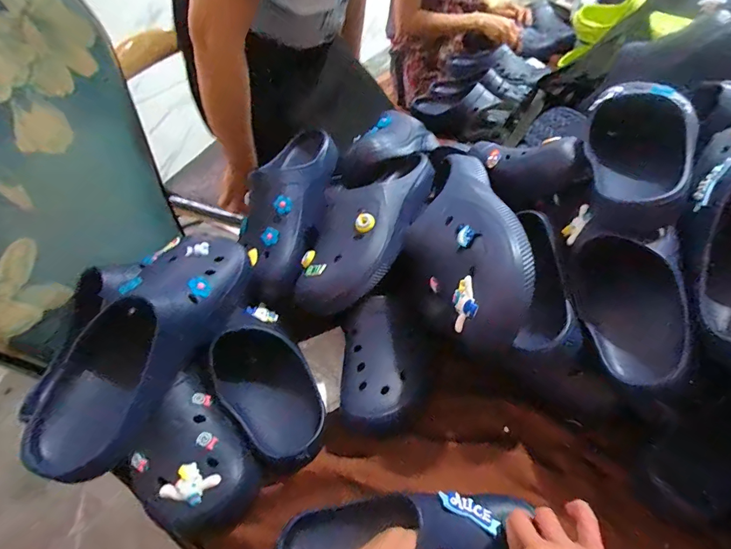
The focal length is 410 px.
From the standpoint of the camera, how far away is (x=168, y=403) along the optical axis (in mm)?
464

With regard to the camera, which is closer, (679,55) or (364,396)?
(364,396)

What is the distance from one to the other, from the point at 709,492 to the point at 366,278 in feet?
1.39

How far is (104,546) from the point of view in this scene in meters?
1.01

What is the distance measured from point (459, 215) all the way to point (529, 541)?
0.31 m

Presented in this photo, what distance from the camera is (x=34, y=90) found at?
19.13 inches

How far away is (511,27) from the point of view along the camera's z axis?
3.785ft

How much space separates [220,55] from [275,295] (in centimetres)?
41.2

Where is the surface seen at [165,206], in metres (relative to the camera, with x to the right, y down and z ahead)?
(-0.365, -0.126, 0.767)

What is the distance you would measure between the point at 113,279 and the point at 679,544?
698 mm

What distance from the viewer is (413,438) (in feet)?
1.64

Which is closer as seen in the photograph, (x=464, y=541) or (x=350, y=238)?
(x=464, y=541)

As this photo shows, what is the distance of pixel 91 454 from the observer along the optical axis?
1.260 ft

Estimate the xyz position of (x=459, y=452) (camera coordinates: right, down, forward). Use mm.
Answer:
(114, 213, 484)

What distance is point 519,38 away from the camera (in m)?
1.17

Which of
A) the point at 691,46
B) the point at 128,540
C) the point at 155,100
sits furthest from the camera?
the point at 155,100

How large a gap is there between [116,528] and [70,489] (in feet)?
0.51

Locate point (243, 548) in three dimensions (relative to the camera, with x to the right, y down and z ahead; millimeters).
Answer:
(-129, 294, 448)

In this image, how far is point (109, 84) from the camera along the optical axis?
1.926ft

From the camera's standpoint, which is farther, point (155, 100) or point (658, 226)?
point (155, 100)

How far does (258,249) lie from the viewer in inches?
22.56

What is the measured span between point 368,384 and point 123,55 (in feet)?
3.50

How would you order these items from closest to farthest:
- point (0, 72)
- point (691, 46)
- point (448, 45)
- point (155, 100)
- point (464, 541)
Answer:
point (464, 541)
point (0, 72)
point (691, 46)
point (448, 45)
point (155, 100)
